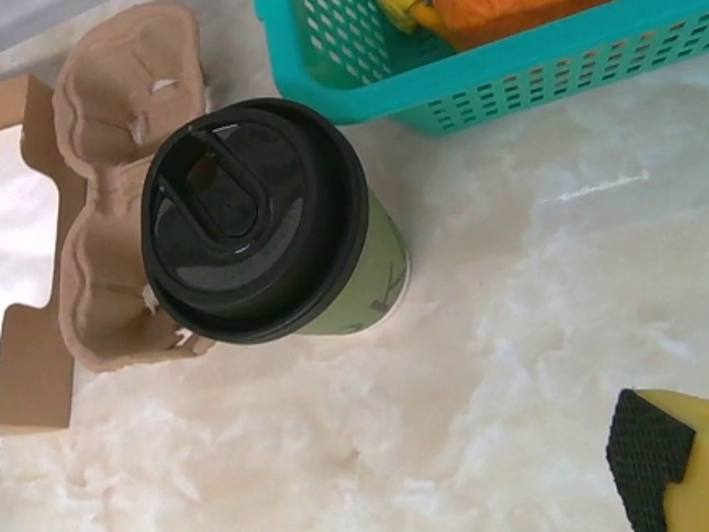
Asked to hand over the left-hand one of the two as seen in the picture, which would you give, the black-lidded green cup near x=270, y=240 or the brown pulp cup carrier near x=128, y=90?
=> the brown pulp cup carrier
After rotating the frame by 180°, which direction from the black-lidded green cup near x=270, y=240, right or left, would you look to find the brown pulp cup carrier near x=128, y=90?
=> right
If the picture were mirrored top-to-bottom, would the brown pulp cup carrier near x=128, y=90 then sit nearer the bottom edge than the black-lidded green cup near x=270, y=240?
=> yes
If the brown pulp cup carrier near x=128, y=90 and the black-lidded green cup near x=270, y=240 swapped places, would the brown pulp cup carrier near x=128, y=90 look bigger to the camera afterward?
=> yes
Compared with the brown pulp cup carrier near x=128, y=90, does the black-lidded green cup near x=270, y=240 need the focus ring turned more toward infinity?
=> no
